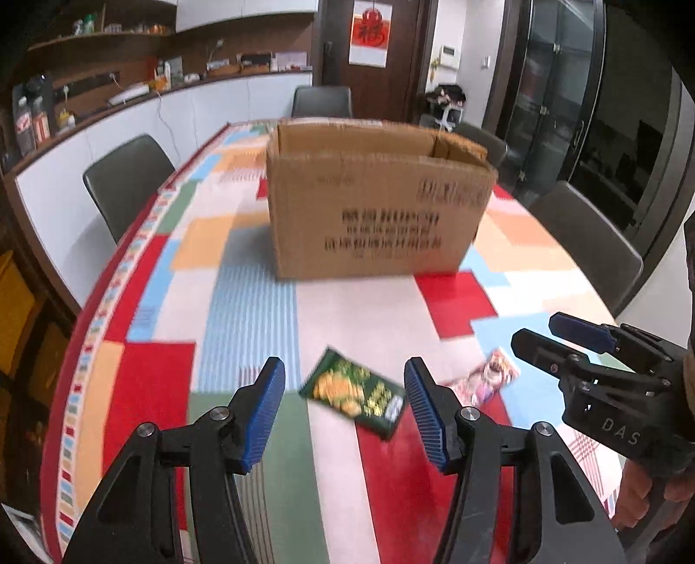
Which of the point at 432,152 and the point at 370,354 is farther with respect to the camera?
the point at 432,152

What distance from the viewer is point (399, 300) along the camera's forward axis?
0.964 ft

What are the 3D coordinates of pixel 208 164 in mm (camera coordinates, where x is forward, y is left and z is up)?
(547, 338, 326)

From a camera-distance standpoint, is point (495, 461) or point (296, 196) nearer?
point (495, 461)

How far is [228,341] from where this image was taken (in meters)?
0.24

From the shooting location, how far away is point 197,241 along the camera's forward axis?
1.121 feet

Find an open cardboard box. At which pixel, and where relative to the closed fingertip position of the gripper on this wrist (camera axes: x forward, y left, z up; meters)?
(374, 217), offset (0.115, -0.029, 0.109)

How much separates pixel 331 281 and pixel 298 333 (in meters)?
0.08

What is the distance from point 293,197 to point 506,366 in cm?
26.3

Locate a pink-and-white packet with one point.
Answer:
(487,380)

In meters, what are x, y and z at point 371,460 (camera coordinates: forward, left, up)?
(0.180, -0.021, -0.129)

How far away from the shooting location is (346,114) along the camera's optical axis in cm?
138.3

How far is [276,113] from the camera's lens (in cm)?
152.6

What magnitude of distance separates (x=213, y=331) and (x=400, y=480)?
0.22 m

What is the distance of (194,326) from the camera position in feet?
0.81

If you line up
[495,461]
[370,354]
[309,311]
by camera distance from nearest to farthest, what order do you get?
[495,461], [370,354], [309,311]

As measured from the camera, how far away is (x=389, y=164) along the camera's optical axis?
205 mm

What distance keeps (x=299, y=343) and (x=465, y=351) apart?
0.554 feet

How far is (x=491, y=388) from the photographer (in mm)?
213

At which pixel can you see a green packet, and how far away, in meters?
(354, 391), 0.209 meters
